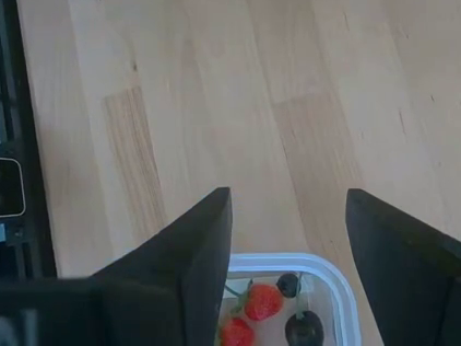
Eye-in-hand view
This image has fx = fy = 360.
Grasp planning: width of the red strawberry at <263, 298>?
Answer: Around 0.024 m
